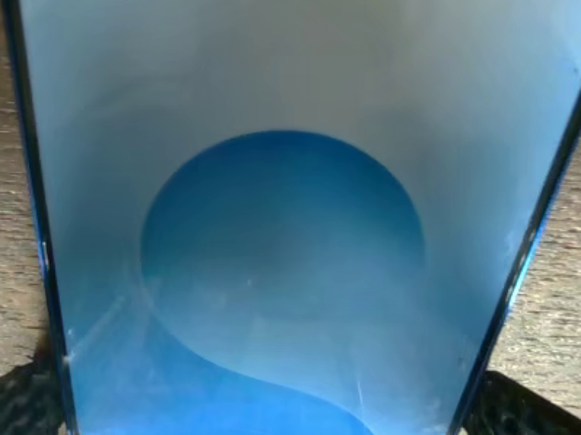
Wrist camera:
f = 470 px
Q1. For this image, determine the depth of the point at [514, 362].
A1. 97 mm

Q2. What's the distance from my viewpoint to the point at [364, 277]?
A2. 74 mm

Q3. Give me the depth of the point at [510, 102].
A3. 62 mm

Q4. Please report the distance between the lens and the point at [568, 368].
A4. 99 mm

